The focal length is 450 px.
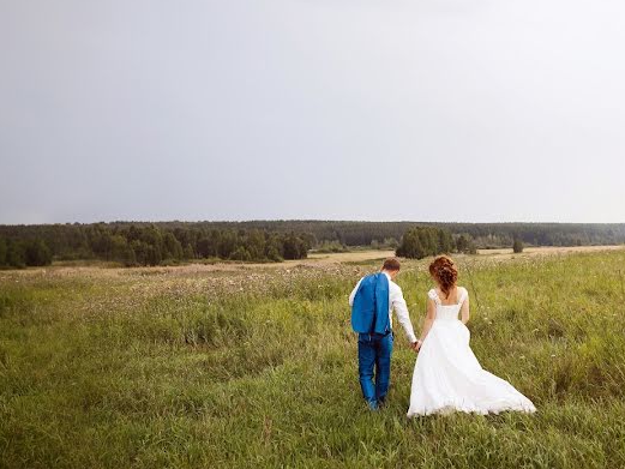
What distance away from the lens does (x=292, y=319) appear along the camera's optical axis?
11289mm

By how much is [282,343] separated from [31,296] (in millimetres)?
13788

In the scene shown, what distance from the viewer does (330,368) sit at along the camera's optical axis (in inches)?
309

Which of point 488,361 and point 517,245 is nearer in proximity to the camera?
point 488,361

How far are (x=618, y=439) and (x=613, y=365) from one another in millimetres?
2250

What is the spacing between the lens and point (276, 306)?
1246 centimetres

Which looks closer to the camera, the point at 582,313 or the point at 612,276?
the point at 582,313

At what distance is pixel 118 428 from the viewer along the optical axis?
5.76 meters

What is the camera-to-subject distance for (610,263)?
16.1 metres

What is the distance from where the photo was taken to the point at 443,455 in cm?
465

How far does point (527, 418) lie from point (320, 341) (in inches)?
180

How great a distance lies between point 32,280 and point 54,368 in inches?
923

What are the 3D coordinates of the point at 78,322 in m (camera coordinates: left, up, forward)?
(7.07, -2.66, 13.34)

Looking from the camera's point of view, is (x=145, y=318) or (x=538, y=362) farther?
(x=145, y=318)

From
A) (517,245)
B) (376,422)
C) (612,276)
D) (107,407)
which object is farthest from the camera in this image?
(517,245)

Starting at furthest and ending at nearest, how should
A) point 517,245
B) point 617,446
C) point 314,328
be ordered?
point 517,245 → point 314,328 → point 617,446

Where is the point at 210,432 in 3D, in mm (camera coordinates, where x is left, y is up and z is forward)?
(1270, -2461, 5475)

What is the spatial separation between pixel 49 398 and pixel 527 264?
1785cm

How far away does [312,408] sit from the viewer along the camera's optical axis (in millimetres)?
6091

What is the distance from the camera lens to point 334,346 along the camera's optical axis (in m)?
8.75

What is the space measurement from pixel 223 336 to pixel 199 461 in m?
6.00

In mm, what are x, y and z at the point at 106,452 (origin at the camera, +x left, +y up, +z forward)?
(2370, -2509, 5038)

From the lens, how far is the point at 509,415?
5263mm
